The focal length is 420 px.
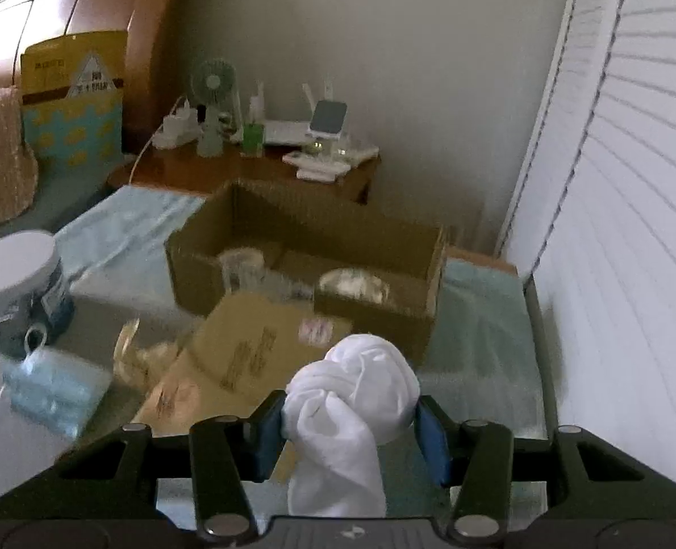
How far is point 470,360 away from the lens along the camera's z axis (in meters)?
0.343

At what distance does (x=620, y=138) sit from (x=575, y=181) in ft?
0.382

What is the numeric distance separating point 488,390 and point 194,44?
1.074m

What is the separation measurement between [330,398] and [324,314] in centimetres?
19.7

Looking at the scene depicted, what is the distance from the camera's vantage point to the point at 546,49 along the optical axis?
745 mm

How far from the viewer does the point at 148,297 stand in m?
0.373

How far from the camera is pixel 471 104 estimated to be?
88.4cm

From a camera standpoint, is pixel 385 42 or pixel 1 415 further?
pixel 385 42

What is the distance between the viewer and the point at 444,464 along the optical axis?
0.093 metres

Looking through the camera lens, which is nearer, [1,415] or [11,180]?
[1,415]

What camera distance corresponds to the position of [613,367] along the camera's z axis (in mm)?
246

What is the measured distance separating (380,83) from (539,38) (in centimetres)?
38.4

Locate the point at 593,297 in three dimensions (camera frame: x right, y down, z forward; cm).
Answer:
(21.6, 1.6, 31.2)

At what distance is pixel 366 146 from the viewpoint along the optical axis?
928mm

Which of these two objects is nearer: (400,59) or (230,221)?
(230,221)

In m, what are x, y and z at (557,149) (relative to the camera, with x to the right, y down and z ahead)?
(0.369, -0.220, 0.628)

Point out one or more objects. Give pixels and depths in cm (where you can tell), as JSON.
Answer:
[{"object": "open cardboard box", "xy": [305, 268], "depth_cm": 42.8}, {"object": "knotted white cloth", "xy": [362, 393], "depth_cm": 12.4}, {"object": "nightstand", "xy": [254, 171]}]

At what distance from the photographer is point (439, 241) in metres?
0.394
